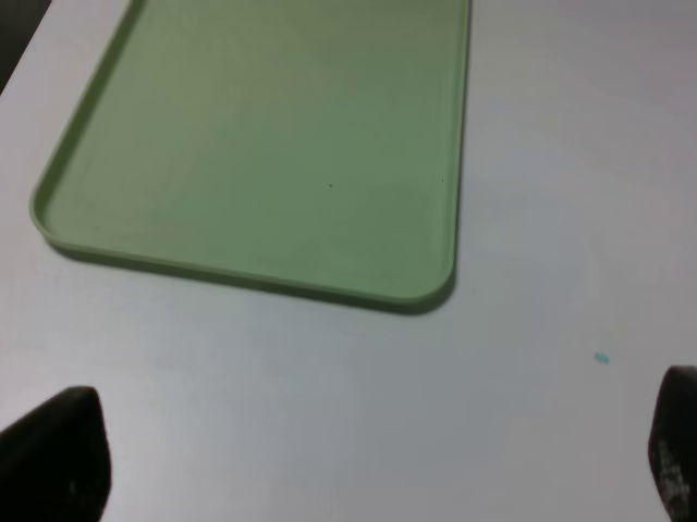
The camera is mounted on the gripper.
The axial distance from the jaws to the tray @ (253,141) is 0.359 metres.
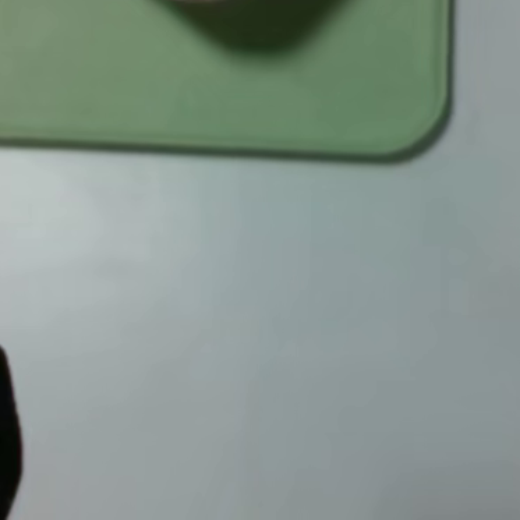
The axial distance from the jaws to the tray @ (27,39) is 0.300 metres.
